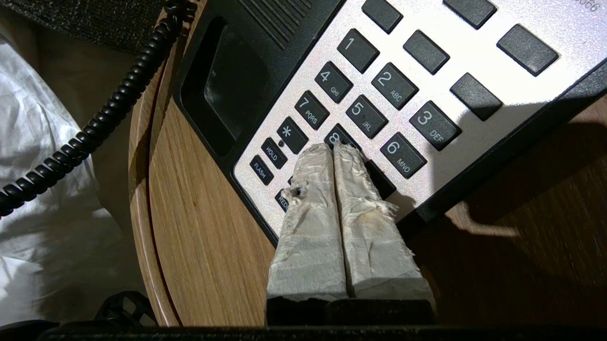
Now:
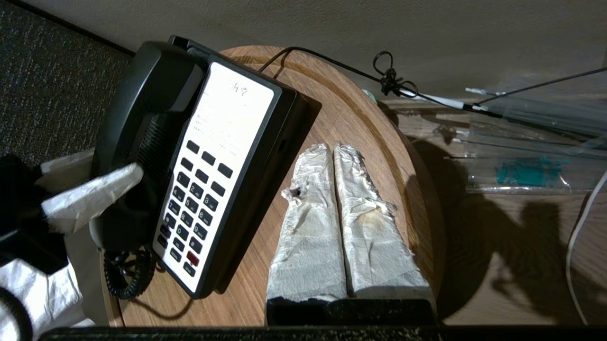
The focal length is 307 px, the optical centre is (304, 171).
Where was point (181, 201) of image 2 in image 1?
[337, 100]
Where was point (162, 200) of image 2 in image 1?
[283, 88]
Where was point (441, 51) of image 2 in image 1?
out of view
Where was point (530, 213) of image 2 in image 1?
out of view
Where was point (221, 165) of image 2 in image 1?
[518, 31]
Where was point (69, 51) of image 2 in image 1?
out of view
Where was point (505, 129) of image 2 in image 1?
out of view
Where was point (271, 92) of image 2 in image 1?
out of view
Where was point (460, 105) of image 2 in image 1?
out of view
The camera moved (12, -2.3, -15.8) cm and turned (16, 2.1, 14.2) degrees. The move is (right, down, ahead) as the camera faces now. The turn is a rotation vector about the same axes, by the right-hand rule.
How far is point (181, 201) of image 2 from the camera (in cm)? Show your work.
Same point in image 1: (337, 100)
Lens distortion: small
Without the rotation = (337, 100) rotated by (-16, -2.1, -14.2) degrees = (318, 182)
Shift in x = 318 - 181 = 137 px
Pixels from centre = 318 - 304 = 14 px
Depth = (focal length * move right - pixels from centre * move ahead) / shift = (307 * 12 - 14 * (-15.8)) / 137 = (3684 - (-221.2)) / 137 = 3905.2 / 137 = 28.5 cm
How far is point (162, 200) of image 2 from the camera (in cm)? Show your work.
Same point in image 1: (283, 88)
Lens distortion: small
Without the rotation = (283, 88) rotated by (-16, -2.1, -14.2) degrees = (264, 183)
Shift in x = 264 - 162 = 102 px
Pixels from centre = 264 - 304 = -40 px
Depth = (focal length * move right - pixels from centre * move ahead) / shift = (307 * 12 - (-40) * (-15.8)) / 102 = (3684 - 632) / 102 = 3052 / 102 = 29.9 cm
